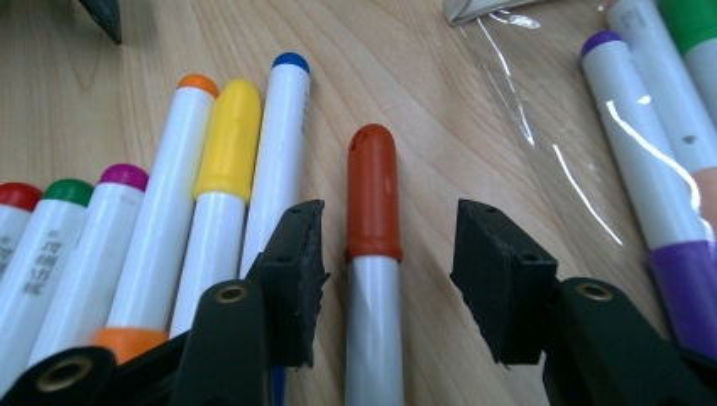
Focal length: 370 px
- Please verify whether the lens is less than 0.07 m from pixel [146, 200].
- no
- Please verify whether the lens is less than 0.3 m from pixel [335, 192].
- yes
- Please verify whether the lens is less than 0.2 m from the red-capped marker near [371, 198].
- yes
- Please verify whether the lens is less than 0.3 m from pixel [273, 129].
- yes
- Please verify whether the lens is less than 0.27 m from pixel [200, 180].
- yes
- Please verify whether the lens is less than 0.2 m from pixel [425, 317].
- yes
